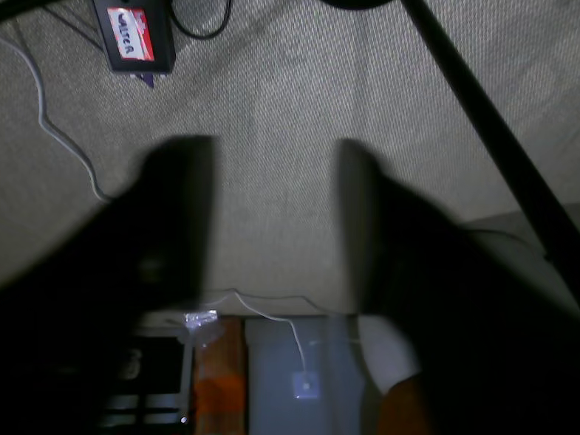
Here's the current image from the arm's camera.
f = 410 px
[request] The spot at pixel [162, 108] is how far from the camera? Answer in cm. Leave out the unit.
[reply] 74.5
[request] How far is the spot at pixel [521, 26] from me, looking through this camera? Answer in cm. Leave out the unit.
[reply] 65.4
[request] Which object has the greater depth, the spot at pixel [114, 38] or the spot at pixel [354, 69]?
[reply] spot at pixel [354, 69]
